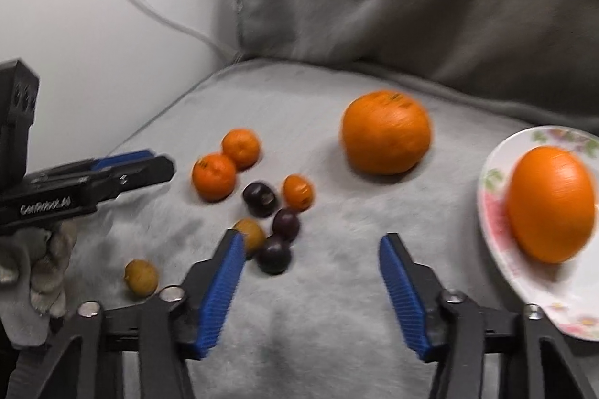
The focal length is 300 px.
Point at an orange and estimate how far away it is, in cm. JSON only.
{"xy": [551, 205], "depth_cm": 11.8}
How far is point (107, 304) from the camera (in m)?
0.175
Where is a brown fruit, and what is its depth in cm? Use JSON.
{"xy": [252, 234], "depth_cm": 19.3}
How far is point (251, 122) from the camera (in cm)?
32.3
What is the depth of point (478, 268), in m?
0.156
